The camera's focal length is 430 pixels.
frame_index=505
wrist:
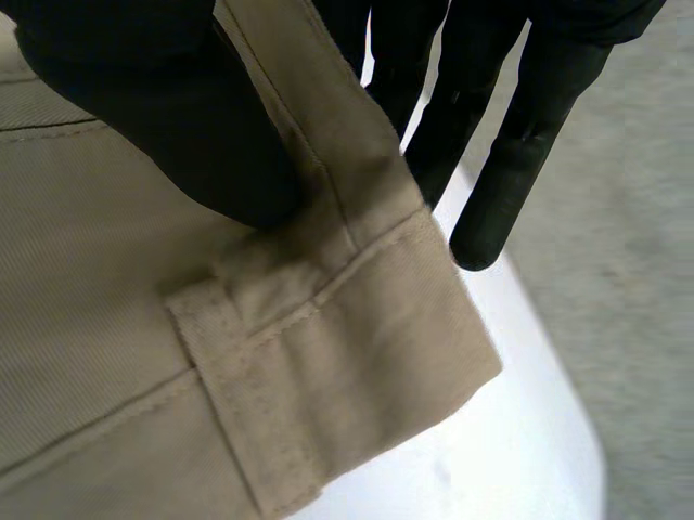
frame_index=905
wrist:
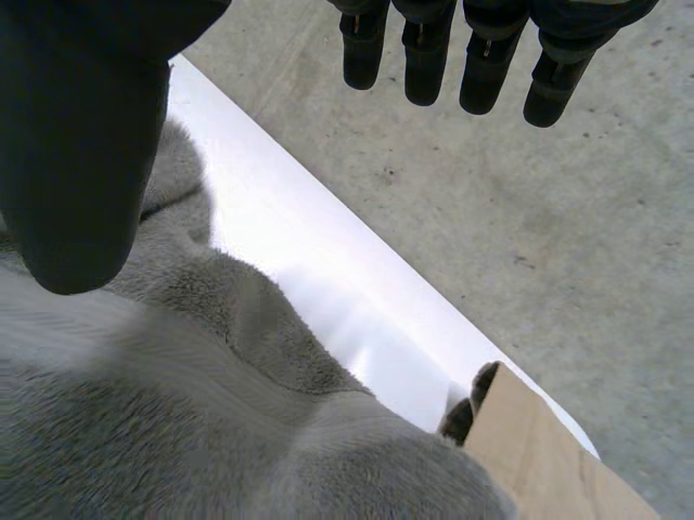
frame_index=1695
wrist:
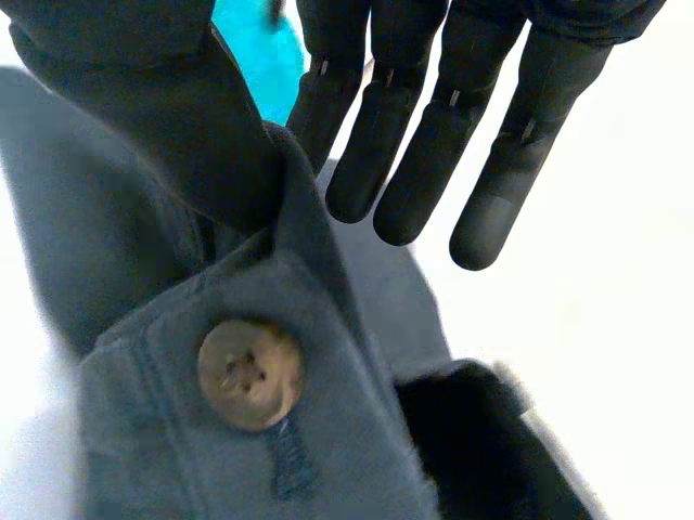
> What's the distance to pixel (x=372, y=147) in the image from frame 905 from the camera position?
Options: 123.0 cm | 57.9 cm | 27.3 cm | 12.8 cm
57.9 cm
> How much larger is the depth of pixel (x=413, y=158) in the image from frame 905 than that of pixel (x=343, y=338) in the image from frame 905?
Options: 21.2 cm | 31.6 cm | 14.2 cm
21.2 cm
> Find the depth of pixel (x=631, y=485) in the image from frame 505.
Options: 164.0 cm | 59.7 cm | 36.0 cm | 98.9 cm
59.7 cm
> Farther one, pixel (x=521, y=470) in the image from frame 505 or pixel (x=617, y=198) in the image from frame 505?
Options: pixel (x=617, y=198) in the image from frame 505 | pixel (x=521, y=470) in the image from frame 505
pixel (x=617, y=198) in the image from frame 505
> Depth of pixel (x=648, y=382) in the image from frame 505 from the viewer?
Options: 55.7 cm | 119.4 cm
55.7 cm
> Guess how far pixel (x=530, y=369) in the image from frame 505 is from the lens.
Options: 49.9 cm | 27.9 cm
49.9 cm
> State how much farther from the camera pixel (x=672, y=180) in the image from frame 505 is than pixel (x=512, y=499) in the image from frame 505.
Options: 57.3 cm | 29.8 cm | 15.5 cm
15.5 cm
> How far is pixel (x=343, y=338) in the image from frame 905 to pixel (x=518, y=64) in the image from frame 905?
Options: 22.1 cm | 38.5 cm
38.5 cm
